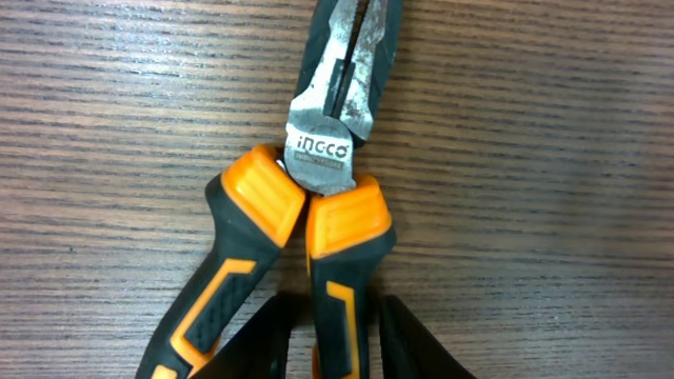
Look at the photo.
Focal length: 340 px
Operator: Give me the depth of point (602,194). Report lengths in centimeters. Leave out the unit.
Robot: 9.5
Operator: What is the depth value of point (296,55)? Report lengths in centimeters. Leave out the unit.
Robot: 8.4
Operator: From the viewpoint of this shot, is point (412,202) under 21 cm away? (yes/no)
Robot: Yes.
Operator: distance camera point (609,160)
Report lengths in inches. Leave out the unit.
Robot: 3.7
